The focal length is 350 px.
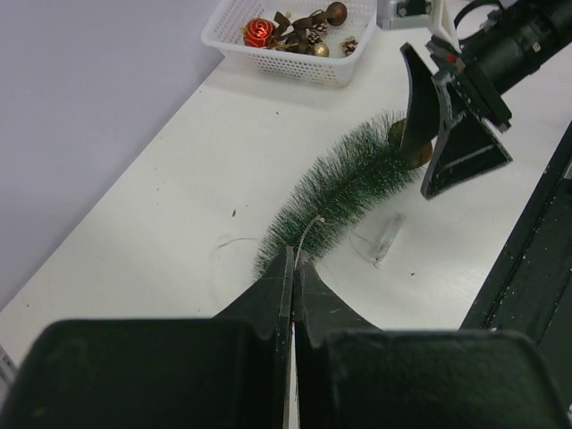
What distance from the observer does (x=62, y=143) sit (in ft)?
2.066

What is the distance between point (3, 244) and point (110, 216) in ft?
0.598

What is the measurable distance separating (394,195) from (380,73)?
0.278 meters

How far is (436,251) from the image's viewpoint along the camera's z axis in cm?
54.1

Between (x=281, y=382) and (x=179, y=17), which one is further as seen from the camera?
(x=179, y=17)

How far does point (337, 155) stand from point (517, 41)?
0.369m

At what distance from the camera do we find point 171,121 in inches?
30.93

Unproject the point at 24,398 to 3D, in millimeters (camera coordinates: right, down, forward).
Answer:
(-23, 16, 30)

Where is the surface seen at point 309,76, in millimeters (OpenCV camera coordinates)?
(39, -282, 709)

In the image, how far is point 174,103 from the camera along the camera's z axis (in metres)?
0.788

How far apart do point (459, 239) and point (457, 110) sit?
0.306 meters

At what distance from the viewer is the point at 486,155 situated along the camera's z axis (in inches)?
12.36

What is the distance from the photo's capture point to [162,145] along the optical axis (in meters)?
0.762

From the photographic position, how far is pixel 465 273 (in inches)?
20.43

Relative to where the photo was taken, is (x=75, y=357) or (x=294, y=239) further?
(x=294, y=239)

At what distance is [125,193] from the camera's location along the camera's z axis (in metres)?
0.730

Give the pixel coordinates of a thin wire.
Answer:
[305,233]

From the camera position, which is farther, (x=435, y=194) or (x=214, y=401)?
(x=435, y=194)
